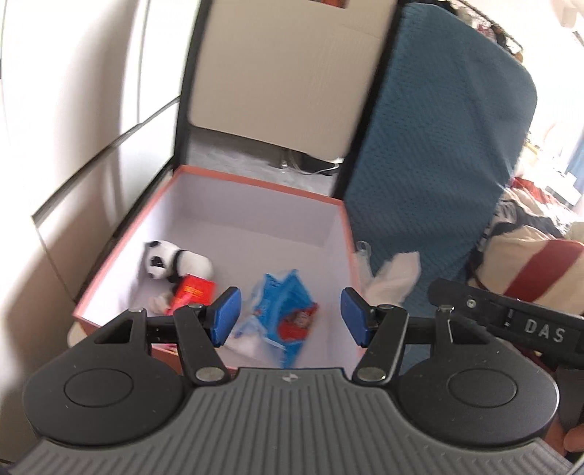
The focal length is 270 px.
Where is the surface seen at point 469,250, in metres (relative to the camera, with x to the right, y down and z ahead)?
(0.416, 0.044, 0.552)

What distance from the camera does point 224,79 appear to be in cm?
42.0

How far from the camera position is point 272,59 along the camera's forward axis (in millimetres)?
395

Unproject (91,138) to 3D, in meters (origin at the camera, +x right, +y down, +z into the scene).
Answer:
(-0.367, -0.169, 0.380)

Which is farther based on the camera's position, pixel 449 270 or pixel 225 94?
pixel 449 270

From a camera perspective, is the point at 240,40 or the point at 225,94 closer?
the point at 240,40

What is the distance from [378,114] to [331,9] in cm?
19.8

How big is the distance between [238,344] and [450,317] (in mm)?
309

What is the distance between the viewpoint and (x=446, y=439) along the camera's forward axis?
0.035 m

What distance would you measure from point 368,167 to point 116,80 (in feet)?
1.672

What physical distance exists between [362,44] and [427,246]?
0.424 meters

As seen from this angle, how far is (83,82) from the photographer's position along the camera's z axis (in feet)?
0.974

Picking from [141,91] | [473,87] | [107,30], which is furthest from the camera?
[141,91]

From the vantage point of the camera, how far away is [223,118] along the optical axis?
46.1cm

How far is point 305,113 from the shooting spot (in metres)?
0.442

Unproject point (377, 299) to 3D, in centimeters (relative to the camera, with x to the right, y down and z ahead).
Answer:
(15.5, 12.4, 48.1)

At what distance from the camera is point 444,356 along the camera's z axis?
0.062 m

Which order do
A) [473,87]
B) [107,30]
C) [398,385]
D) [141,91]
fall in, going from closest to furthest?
[398,385] → [107,30] → [473,87] → [141,91]

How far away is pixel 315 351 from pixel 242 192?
11.88 inches

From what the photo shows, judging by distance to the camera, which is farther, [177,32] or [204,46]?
[177,32]

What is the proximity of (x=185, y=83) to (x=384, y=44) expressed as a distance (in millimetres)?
352

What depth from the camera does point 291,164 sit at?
1.723 meters

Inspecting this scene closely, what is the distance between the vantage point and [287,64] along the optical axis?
399 millimetres
